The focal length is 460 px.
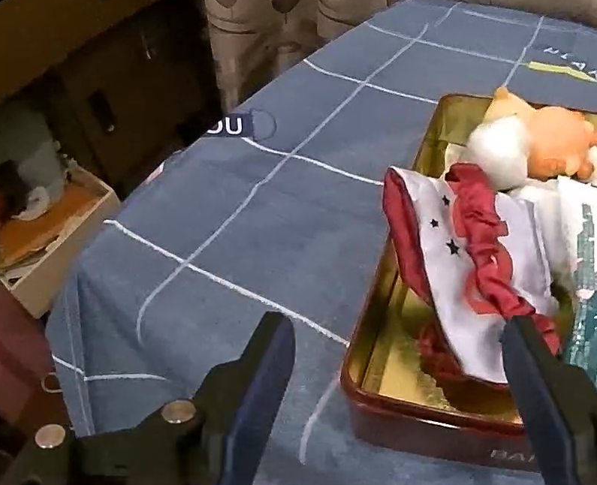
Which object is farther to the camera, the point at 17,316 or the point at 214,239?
the point at 17,316

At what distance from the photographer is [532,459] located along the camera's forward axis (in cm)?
15.6

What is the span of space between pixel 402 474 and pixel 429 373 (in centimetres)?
5.3

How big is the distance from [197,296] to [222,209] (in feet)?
0.25

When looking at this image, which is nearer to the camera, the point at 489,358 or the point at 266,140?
the point at 489,358

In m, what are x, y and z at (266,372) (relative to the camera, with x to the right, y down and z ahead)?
(-0.008, 0.028, 0.098)

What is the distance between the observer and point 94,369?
30.9 centimetres

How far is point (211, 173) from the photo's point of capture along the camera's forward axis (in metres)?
0.35

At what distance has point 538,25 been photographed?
19.12 inches

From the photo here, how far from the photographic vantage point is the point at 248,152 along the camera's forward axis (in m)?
0.37

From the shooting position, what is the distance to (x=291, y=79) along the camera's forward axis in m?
0.43

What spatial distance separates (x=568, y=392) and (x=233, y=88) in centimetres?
77.8

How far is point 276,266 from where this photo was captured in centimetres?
28.0

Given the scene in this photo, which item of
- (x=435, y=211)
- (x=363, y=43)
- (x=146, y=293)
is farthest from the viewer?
(x=363, y=43)

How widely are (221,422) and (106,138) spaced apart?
845 millimetres

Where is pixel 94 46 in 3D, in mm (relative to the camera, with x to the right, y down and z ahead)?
(-373, -323, 703)

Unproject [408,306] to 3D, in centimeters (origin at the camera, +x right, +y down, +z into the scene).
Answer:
(5.8, 3.5, 24.1)

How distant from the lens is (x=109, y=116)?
799mm

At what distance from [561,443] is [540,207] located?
18.8 centimetres

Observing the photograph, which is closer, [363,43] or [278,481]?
[278,481]

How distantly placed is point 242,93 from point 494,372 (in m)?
0.72

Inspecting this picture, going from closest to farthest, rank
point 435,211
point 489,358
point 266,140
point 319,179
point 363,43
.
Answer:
point 489,358 → point 435,211 → point 319,179 → point 266,140 → point 363,43

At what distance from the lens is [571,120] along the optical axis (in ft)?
0.81
